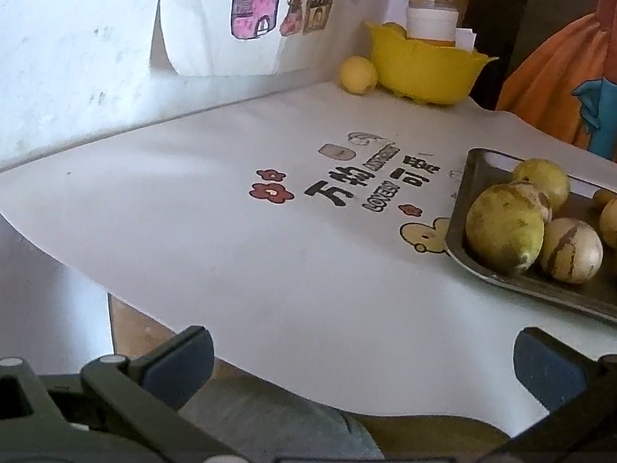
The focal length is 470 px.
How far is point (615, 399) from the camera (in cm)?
7.5
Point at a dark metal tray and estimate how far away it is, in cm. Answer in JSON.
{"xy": [474, 171], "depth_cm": 44.9}
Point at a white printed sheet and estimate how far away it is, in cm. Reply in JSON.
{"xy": [258, 247], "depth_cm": 26.1}
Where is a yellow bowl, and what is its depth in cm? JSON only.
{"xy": [426, 70], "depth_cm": 67.0}
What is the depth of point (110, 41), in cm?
29.4
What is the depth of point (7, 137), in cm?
23.8
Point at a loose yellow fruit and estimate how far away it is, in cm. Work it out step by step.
Pixel: (358, 73)
Edge pixels: (338, 75), (377, 75)
Size in the image = 377 - 338 = 39 px
Real size ≈ 5.6 cm
Depth = focal length × real size / size in the image = 470 × 5.6 / 39 = 67.5 cm
